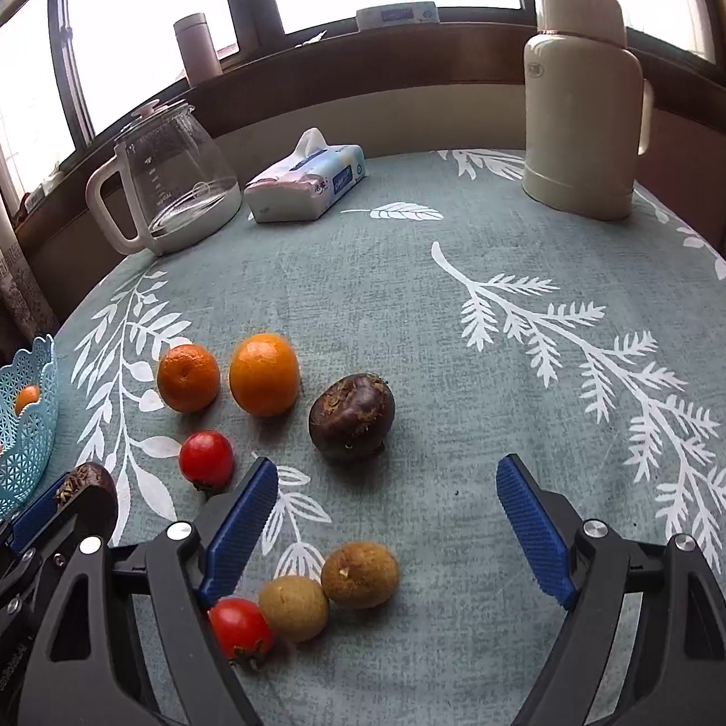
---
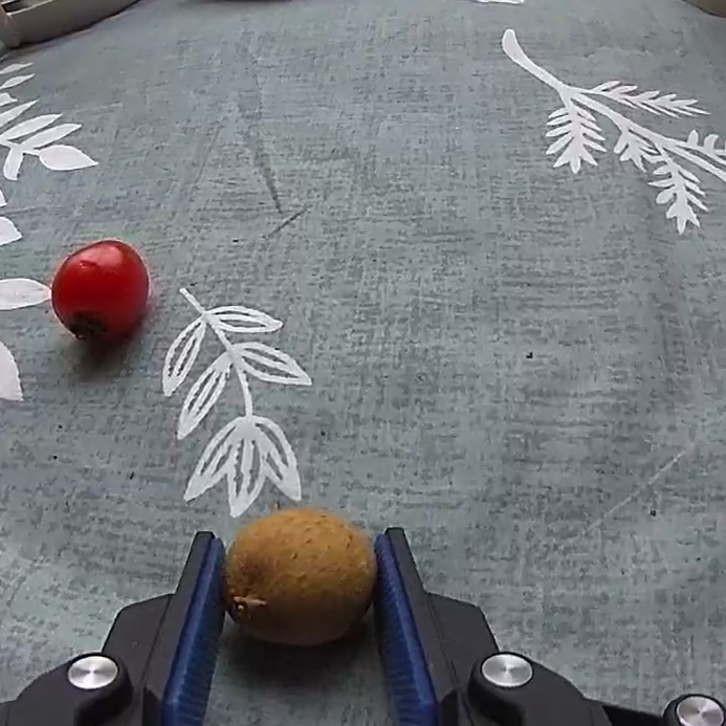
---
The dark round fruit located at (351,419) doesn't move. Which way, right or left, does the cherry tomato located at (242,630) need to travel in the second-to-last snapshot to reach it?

Right

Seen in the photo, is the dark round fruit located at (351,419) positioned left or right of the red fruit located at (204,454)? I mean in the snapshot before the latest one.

Right

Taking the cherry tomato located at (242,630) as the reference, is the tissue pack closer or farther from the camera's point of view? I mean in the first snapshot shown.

Farther

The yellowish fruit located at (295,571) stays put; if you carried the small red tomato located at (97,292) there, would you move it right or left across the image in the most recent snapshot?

Right

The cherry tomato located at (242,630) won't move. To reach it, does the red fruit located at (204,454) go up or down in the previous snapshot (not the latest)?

Down

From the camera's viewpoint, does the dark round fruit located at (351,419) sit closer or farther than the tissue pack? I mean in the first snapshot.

Closer

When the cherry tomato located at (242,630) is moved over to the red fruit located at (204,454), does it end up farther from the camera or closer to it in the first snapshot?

Farther

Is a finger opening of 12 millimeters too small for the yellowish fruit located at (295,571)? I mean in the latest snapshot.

Yes

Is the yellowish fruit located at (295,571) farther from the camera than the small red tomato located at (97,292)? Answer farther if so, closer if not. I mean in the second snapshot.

Closer

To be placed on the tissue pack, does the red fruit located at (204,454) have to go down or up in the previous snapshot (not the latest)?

Up

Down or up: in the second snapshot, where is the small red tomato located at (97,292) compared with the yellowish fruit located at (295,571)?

Up

